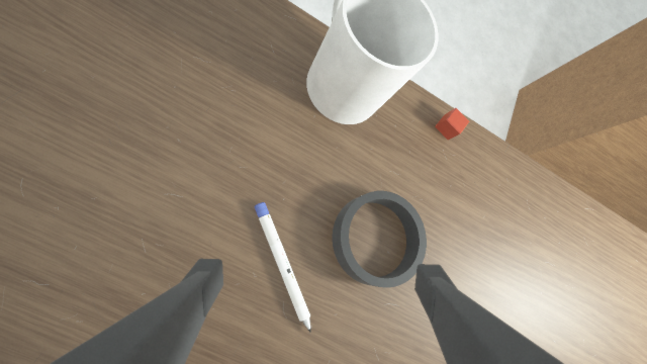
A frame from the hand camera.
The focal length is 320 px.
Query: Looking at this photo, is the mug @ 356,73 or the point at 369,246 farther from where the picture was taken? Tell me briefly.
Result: The point at 369,246, by depth.
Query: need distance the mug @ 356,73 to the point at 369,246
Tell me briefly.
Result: 16.9 centimetres or so.
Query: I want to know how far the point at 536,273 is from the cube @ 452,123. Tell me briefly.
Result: ~20.8 centimetres
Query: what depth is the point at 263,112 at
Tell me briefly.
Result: Maybe 32.6 centimetres.
